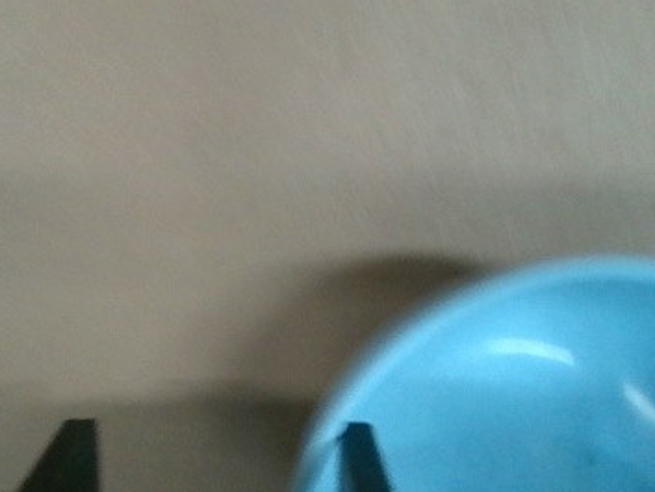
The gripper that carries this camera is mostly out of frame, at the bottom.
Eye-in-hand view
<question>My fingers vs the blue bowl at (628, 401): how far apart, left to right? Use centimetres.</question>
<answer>11.0 centimeters right.</answer>
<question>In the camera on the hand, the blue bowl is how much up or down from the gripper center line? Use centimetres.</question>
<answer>0.9 centimeters up.</answer>
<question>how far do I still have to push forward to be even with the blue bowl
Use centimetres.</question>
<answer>Roughly 3.0 centimeters.</answer>
